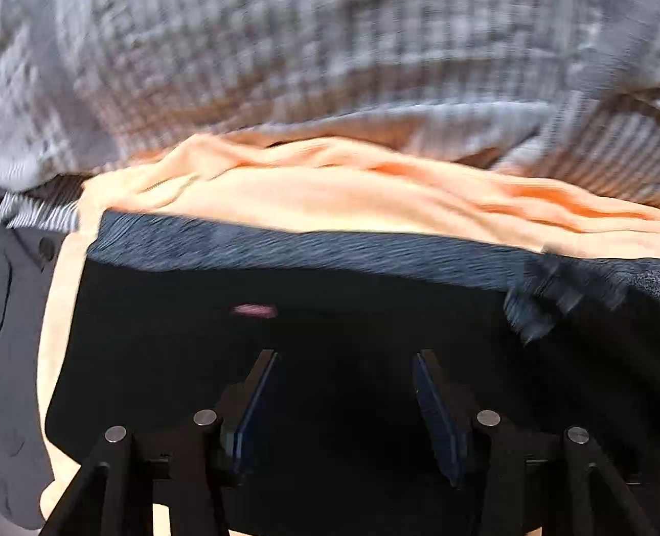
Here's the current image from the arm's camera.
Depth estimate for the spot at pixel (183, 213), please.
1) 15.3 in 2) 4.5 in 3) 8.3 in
3)
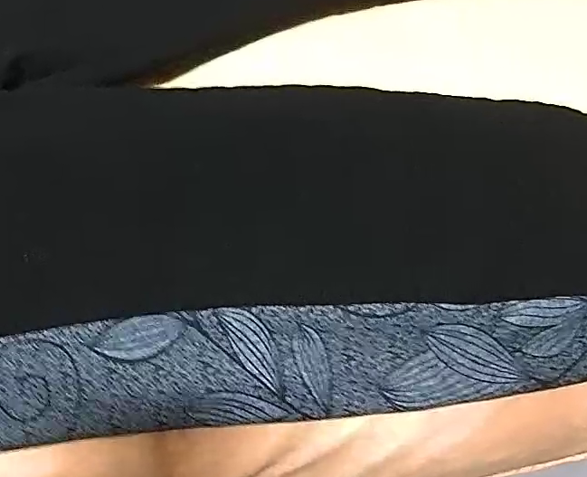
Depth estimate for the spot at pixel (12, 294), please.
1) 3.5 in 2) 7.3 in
2)
